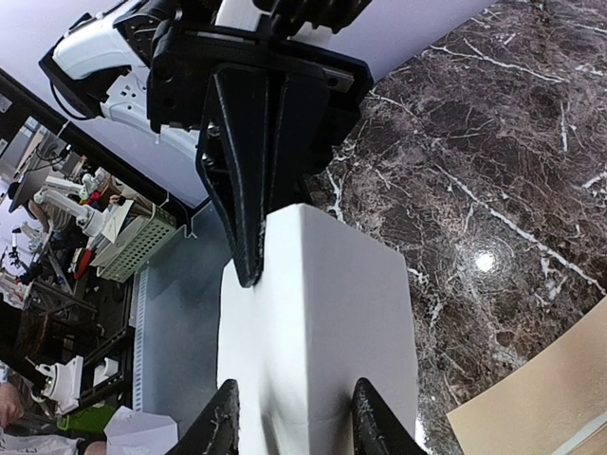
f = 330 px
Operator: Checking: how far is pixel <554, 326> from my camera right now?
Robot: About 8.7in.
Operator: distance pixel <554, 326> and pixel <384, 296>
Robot: About 9.1in.
Operator: Checking: how far is pixel <60, 265> from pixel <495, 337>?
Robot: About 142.4in.
Operator: In this picture, how far from the camera is pixel <216, 330>?
Robot: About 19.3in.
Operator: Say the depth of pixel <384, 296>.
Robot: About 5.0in.
